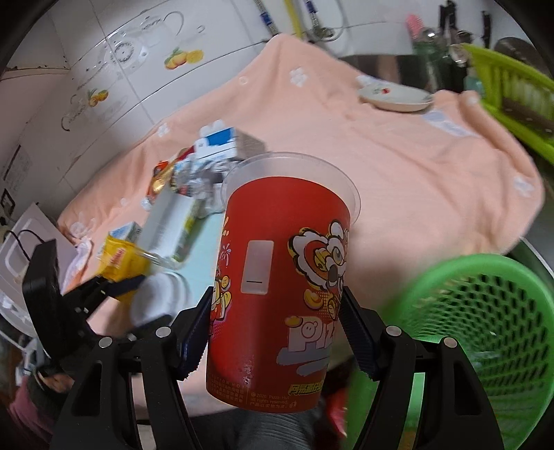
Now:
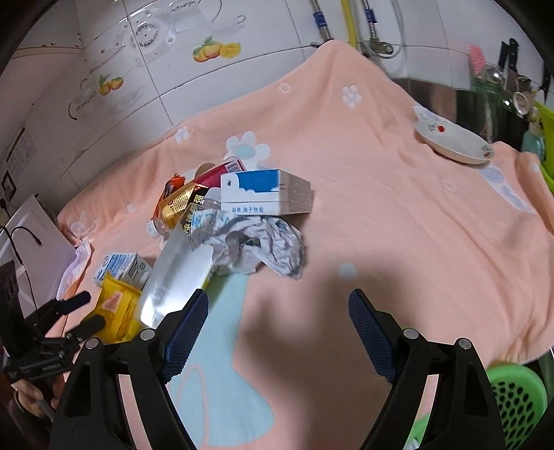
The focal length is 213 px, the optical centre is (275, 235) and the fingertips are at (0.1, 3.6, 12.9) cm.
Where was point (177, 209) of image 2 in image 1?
[165, 181]
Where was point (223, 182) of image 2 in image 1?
[196, 145]
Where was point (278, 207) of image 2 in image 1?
[236, 151]
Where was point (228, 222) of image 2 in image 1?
[201, 165]
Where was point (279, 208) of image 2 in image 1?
[236, 152]
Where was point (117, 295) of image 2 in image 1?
[120, 251]
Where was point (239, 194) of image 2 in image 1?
[208, 150]
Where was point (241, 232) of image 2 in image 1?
[210, 169]
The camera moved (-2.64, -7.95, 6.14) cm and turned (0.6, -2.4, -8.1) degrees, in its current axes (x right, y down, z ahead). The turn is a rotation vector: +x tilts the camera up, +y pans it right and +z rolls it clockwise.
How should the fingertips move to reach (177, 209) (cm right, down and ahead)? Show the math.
In image 1: (165, 181)
Lens distortion: too large to triangulate
Depth by eye ≈ 27.7 cm
Right of the camera ≈ -13.9 cm
Down from the camera ≈ -3.7 cm
Offset = (right, down, depth) - fingertips = (-13.9, -3.7, 27.7) - (0.1, 3.6, 12.9) = (-14.0, -7.3, 14.8) cm
Between the fingers? no
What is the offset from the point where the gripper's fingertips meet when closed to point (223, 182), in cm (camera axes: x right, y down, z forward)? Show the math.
In image 1: (196, 145)
Lens distortion: too large to triangulate
Depth by eye ≈ 20.0 cm
Right of the camera ≈ -5.1 cm
Down from the camera ≈ -5.2 cm
Offset = (right, down, depth) - fingertips = (-5.1, -5.2, 20.0) - (0.1, 3.6, 12.9) = (-5.2, -8.8, 7.1) cm
Between the fingers? no
